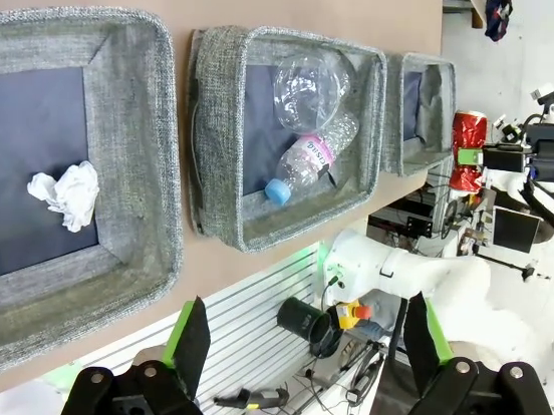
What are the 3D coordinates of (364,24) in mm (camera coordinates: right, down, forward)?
(146, -309, 550)

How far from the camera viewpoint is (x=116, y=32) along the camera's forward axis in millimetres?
246

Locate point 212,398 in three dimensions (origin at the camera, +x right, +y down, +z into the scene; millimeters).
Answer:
(-146, 423, 726)

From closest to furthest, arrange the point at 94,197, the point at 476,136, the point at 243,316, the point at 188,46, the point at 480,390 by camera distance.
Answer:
the point at 480,390, the point at 94,197, the point at 188,46, the point at 476,136, the point at 243,316

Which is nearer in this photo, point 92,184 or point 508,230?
point 92,184

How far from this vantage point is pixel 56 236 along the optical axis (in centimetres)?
27.7

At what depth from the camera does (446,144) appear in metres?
0.78

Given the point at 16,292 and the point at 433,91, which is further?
the point at 433,91

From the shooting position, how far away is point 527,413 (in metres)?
0.07

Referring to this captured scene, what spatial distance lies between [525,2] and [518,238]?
2.08m

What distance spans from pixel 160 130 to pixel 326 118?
0.27 metres

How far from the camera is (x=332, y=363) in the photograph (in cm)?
106.8

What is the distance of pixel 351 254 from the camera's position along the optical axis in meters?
0.88

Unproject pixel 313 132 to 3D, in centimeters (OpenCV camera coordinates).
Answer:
(4.7, -9.7, 46.7)

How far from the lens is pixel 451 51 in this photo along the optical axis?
9.531 feet

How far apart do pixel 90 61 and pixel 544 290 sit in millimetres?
3825

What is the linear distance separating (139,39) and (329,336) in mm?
940

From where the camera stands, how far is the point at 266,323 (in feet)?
2.65

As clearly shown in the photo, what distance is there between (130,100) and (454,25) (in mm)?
3474

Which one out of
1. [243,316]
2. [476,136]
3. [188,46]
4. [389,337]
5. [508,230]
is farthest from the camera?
[508,230]

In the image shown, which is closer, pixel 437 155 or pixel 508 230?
pixel 437 155

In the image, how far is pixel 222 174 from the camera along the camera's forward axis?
1.094 feet

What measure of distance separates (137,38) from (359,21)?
421 millimetres
